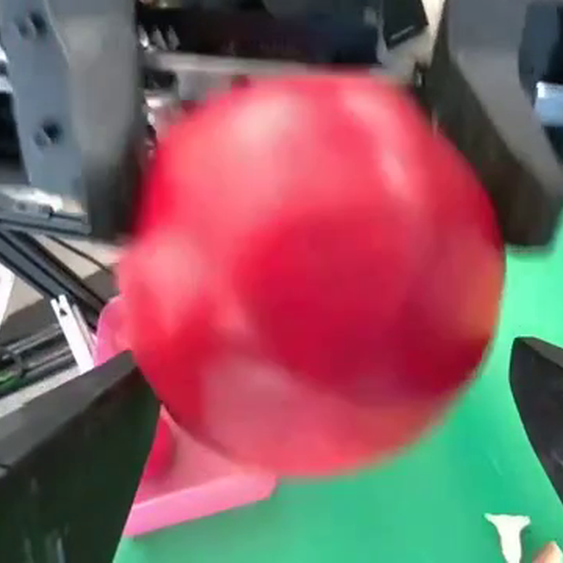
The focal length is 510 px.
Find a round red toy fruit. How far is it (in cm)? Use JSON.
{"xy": [310, 272], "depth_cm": 7.1}
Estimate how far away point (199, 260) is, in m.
0.072
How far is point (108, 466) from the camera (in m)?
0.093
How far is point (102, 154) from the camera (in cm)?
7.9
